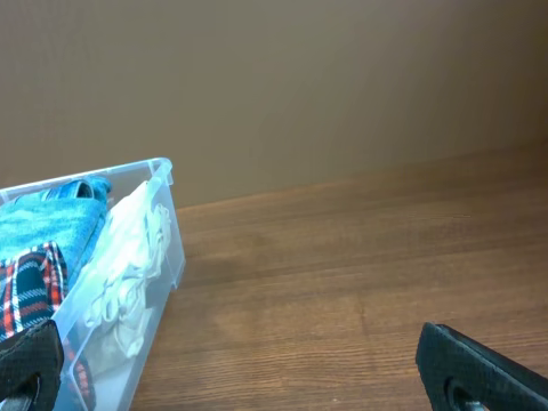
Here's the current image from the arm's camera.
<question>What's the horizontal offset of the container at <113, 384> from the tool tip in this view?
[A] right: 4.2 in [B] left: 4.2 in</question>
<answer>[B]</answer>
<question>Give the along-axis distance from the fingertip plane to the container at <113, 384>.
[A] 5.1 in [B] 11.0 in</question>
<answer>[A]</answer>
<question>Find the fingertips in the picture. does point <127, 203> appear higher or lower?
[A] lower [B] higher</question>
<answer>[B]</answer>
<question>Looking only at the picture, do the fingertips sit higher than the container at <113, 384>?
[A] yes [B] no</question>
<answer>[A]</answer>
